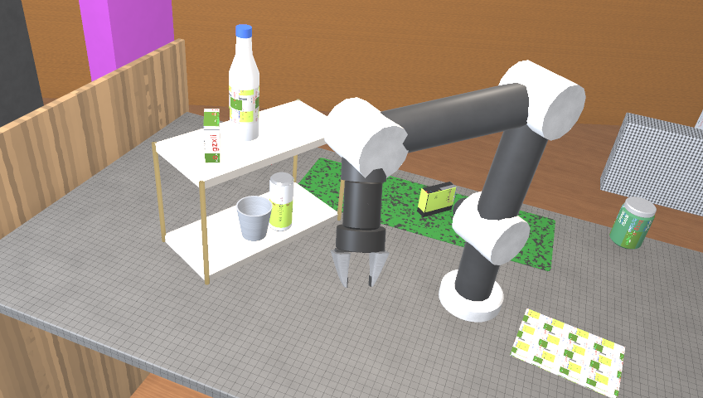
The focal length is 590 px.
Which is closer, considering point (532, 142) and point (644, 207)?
point (532, 142)

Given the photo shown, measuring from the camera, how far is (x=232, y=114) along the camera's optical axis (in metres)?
1.196

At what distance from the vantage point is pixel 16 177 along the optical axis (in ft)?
4.168

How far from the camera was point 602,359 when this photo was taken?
1147 millimetres

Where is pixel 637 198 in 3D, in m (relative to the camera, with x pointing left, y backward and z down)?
(-0.706, -1.457, -0.001)

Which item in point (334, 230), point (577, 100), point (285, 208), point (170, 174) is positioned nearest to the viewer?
point (577, 100)

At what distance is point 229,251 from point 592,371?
77.4 cm

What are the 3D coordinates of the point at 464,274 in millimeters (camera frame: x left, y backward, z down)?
(-229, -1192, 153)

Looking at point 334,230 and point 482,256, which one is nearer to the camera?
point 482,256

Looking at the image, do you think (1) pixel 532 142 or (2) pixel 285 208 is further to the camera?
(2) pixel 285 208

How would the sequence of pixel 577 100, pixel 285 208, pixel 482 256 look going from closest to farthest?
pixel 577 100 → pixel 482 256 → pixel 285 208

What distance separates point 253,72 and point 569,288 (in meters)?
0.837

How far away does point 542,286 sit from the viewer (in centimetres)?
132.4

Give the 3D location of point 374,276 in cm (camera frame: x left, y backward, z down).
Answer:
(-3.9, -101.0, 13.3)

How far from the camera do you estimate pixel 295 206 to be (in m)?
1.450

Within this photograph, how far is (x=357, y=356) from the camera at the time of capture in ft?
3.628

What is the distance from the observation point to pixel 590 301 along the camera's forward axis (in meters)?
1.298

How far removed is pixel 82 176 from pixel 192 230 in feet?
1.183

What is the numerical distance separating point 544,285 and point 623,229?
0.955 ft

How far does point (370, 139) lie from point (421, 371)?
0.460 metres

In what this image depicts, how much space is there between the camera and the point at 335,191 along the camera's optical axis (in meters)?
1.550

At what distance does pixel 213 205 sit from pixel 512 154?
2.481ft

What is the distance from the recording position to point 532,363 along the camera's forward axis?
1.133 m
